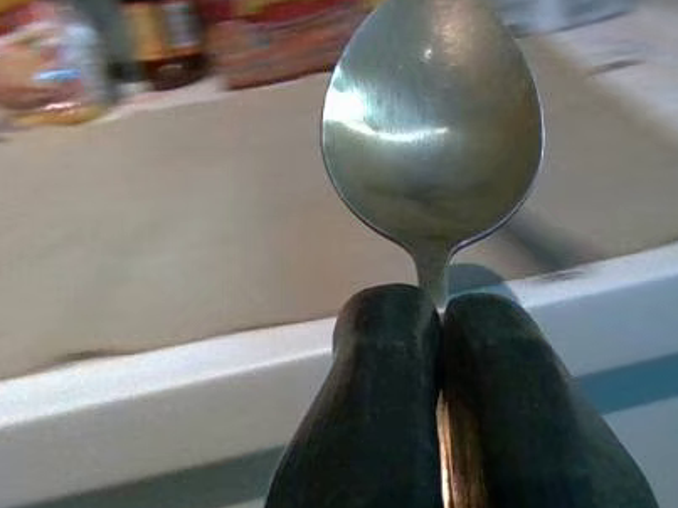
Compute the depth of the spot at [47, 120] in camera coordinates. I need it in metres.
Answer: 0.524 meters.
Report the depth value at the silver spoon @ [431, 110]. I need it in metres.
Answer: 0.132 meters.
